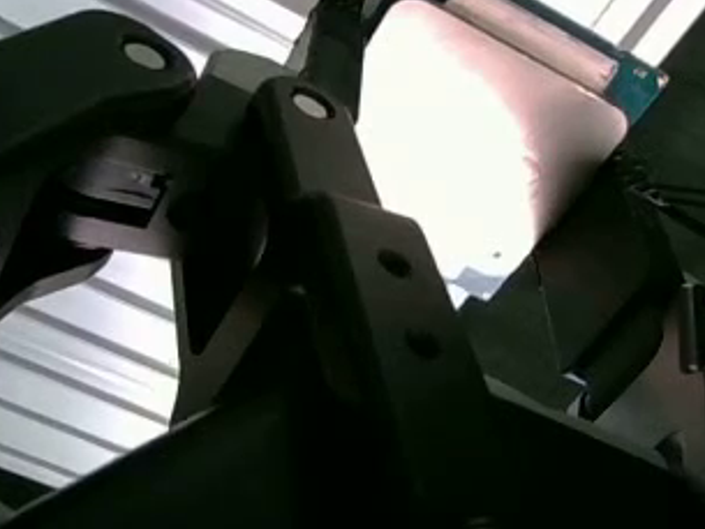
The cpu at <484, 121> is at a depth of 14 cm.
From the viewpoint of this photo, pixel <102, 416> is 57 cm away.
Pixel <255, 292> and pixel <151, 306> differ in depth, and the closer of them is pixel <255, 292>.
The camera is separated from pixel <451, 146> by 14 cm.
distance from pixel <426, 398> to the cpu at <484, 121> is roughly 7 cm
